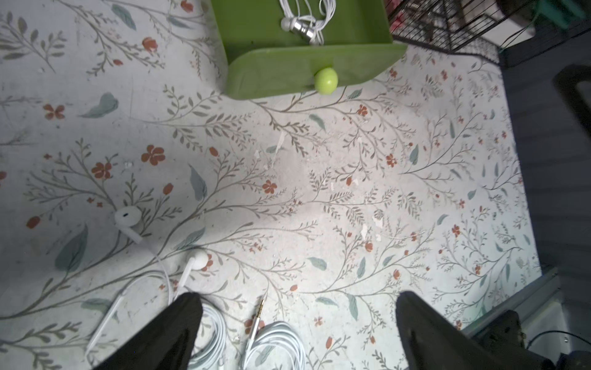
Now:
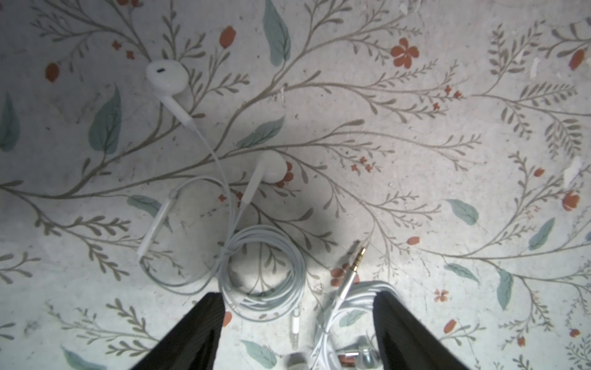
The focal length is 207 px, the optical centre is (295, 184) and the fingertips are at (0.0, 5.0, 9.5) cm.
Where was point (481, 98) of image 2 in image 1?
[311, 203]
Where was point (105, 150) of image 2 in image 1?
[68, 269]
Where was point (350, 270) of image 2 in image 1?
[256, 318]
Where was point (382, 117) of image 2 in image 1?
[263, 219]
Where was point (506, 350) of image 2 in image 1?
[366, 349]
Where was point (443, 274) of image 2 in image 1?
[316, 306]
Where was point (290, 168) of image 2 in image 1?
[210, 257]
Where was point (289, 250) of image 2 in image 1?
[213, 315]
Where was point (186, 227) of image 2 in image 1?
[131, 316]
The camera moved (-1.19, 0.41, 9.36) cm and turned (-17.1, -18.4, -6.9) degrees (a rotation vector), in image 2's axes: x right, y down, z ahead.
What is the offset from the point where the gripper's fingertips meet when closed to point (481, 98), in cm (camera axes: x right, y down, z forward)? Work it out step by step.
Match in image 1: (311, 203)
Lens distortion: small
Corrected for the turn = (311, 203) rotated by (17.1, 18.4, 6.9) degrees = (385, 145)
Parallax in x = 385 - 481 = -96 px
Pixels from centre = 385 - 295 = 90 px
Depth = (focal length × move right - pixels from centre × move ahead) / parallax = (207 × (-1.19) - 90 × 9.36) / (-96) = (-246.33 - 842.4) / (-96) = -1088.73 / (-96) = 11.3 cm
Right of the camera ≈ 10.2 cm
Down from the camera ≈ -4.4 cm
From the fingertips = (right, down, depth) - fingertips = (10.2, -4.4, 11.3) - (0.0, 5.0, 9.5) = (10.2, -9.4, 1.8) cm
Would closing now pinch that exact spot? no
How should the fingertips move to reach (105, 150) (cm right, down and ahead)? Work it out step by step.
Match in image 1: (68, 269)
Lens distortion: small
Corrected for the turn = (68, 269) rotated by (17.1, 18.4, 6.9) degrees = (183, 175)
Parallax in x = 183 - 105 = 78 px
Pixels from centre = 183 - 295 = -112 px
Depth = (focal length × move right - pixels from centre × move ahead) / parallax = (207 × (-1.19) - (-112) × 9.36) / 78 = (-246.33 - (-1048.32)) / 78 = 801.99 / 78 = 10.3 cm
Right of the camera = (x - centre x) × depth / focal length = (105 - 295) × 10.3 / 207 = -9.5 cm
Down from the camera = (y - centre y) × depth / focal length = (150 - 184) × 10.3 / 207 = -1.7 cm
From the fingertips = (right, down, depth) - fingertips = (-9.5, -1.7, 10.3) - (0.0, 5.0, 9.5) = (-9.5, -6.7, 0.8) cm
Would closing now pinch that exact spot? no
